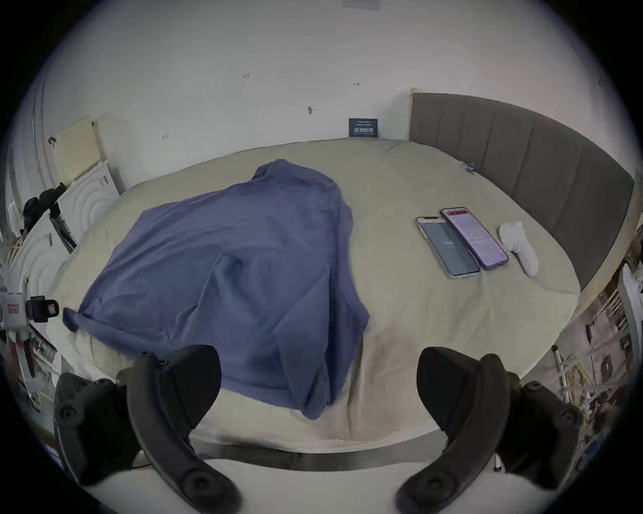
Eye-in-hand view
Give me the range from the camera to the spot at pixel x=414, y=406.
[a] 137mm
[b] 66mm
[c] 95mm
a
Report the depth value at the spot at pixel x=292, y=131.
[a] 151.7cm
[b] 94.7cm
b
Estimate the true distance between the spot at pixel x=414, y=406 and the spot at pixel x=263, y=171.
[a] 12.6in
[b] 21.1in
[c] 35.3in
b
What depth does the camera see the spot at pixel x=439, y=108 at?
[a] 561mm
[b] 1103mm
a
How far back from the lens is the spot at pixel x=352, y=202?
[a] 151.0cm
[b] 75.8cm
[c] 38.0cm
c
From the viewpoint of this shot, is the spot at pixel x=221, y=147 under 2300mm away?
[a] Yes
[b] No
a
